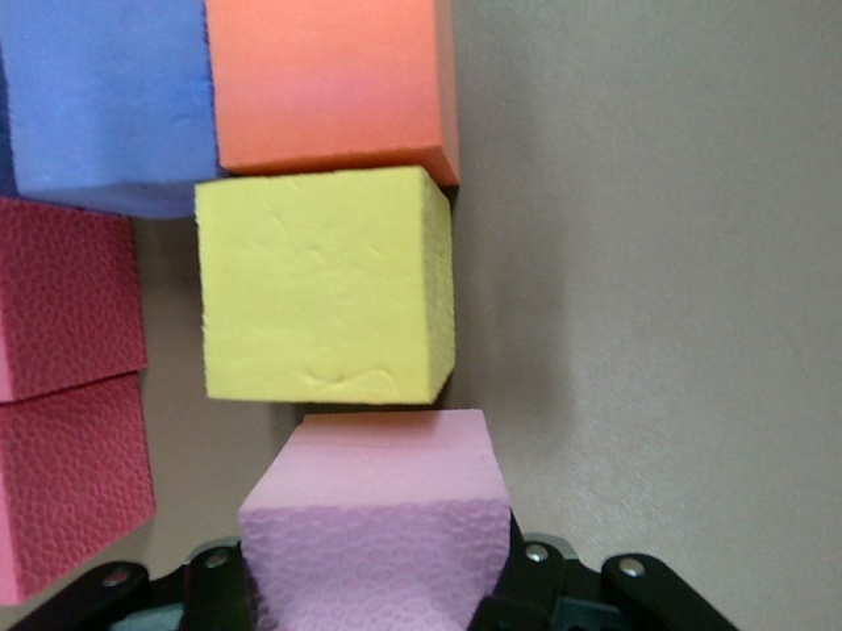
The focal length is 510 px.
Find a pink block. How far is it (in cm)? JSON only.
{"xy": [375, 522], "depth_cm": 11.4}
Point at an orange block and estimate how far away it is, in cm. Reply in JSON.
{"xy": [329, 84], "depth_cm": 12.5}
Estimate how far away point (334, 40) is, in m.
0.12
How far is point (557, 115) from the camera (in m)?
0.17
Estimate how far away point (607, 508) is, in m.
0.18
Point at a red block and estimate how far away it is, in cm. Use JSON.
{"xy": [71, 327], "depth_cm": 17.2}
